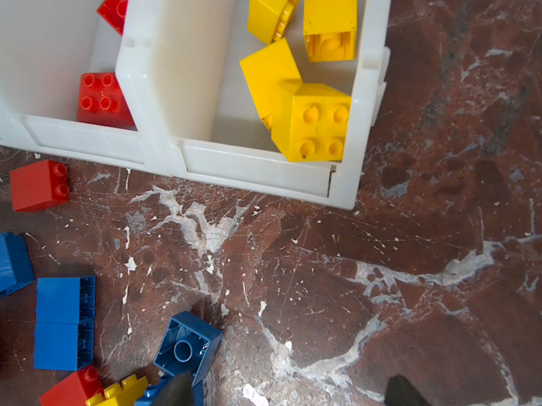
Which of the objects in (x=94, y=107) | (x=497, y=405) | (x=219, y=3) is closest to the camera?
(x=497, y=405)

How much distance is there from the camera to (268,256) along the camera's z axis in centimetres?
21.7

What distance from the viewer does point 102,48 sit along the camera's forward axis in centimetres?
26.5

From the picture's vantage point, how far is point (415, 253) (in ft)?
0.632

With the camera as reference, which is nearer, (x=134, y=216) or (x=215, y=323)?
(x=215, y=323)

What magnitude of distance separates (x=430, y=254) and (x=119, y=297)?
0.749 feet

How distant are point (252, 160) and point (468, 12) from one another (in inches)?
6.66

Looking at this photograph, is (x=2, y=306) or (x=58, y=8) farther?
(x=2, y=306)

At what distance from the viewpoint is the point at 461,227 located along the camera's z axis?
0.616 ft

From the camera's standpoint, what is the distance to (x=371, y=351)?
194 millimetres

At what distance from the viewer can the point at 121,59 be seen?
0.539ft

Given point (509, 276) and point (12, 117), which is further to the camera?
point (12, 117)

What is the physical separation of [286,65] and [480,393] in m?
0.219

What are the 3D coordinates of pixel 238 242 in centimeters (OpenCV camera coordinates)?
(-2.3, 2.7, 22.4)

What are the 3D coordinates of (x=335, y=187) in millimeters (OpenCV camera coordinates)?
(36, -7, 170)

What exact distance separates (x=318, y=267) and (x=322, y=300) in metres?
0.021

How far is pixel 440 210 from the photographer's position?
192 mm

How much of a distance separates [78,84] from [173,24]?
5.40 inches

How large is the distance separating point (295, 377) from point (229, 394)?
0.049m

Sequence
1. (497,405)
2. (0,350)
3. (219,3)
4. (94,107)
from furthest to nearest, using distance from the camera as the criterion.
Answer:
1. (0,350)
2. (94,107)
3. (219,3)
4. (497,405)

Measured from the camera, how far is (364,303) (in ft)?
0.648

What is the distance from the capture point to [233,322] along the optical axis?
0.717 ft

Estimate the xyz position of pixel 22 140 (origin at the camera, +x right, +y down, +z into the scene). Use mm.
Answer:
(-177, -42, 231)
